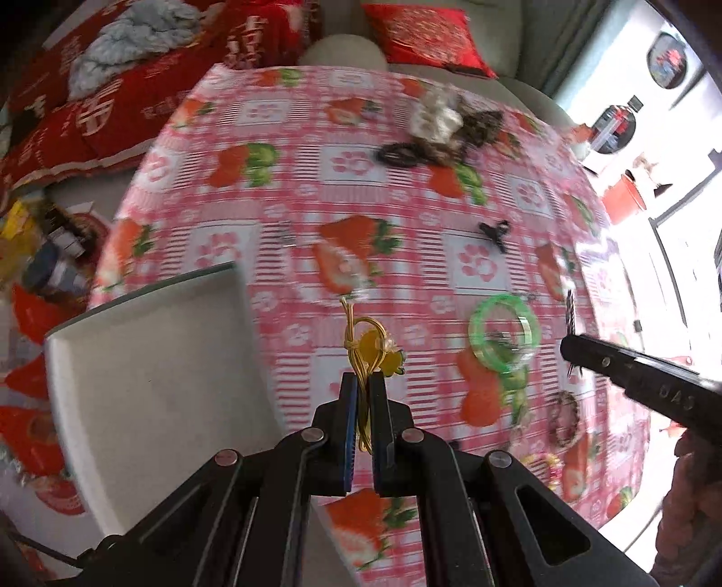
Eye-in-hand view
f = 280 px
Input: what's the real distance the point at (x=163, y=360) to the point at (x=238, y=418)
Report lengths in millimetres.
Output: 85 mm
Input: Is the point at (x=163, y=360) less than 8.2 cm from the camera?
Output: No
